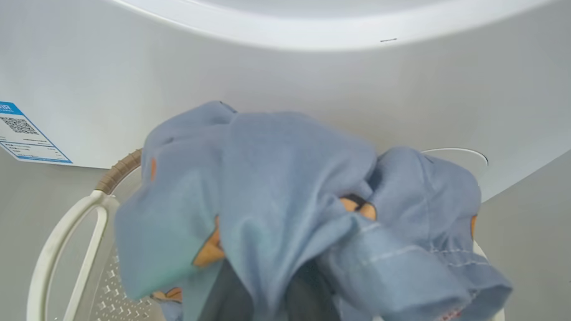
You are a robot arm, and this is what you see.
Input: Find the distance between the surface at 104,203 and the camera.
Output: 220 mm.
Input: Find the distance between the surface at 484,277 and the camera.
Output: 108 mm.
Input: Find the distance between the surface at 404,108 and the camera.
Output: 243 mm.
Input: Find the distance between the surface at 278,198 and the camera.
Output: 77 mm.
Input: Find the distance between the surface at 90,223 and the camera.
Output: 219 mm.
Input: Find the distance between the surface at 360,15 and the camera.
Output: 189 mm.
